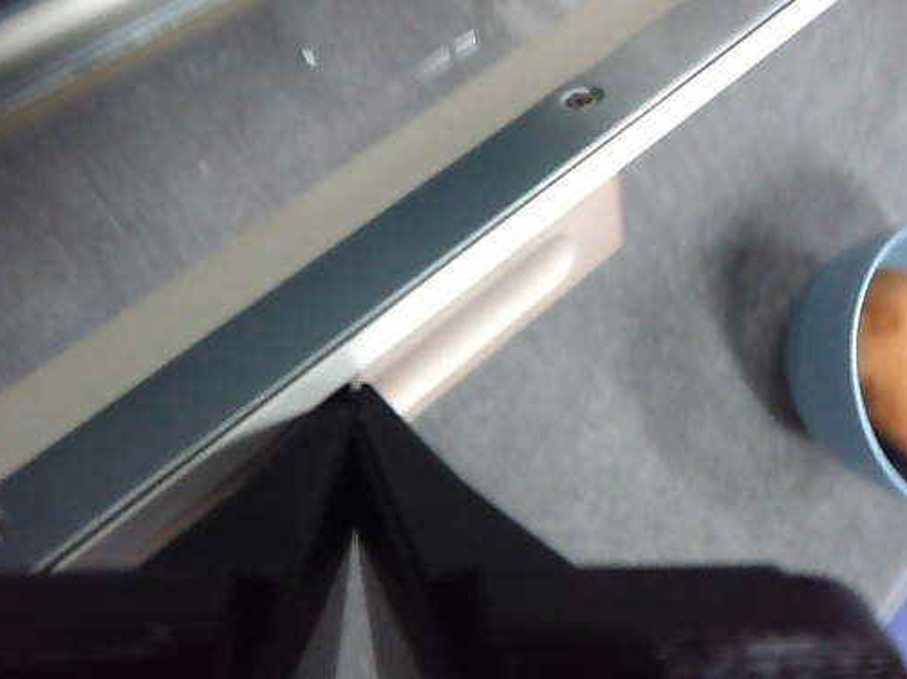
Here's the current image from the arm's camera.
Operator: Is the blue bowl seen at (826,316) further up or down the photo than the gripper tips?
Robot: up
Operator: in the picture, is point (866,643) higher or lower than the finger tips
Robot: lower
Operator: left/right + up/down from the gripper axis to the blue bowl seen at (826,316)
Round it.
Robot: 20 centimetres right / 8 centimetres down
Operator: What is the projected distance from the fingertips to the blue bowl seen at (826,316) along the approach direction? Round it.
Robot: 21 centimetres
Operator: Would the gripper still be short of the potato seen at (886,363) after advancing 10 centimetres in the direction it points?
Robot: yep
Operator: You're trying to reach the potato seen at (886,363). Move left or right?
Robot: right
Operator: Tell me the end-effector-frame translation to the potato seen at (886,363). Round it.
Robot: 22 centimetres right / 10 centimetres down / 20 centimetres forward
